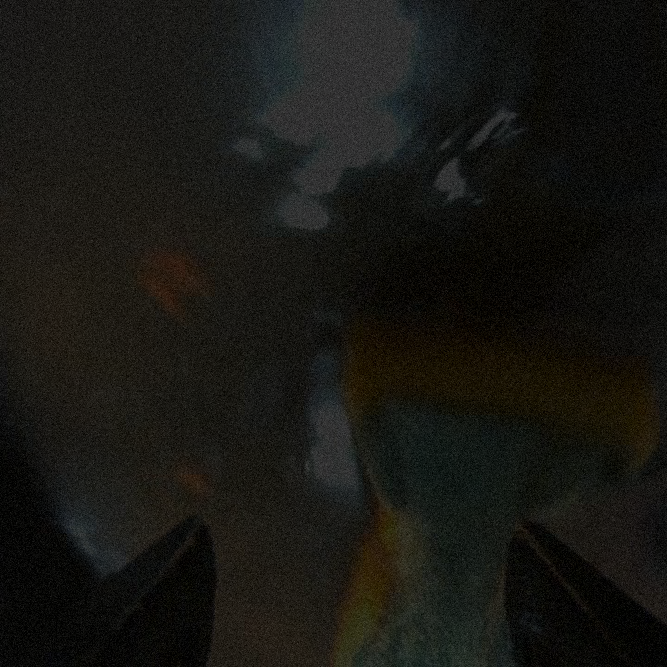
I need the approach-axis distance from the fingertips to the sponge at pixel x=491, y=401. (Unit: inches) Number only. 0.7
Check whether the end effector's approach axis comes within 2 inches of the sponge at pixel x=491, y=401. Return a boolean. true
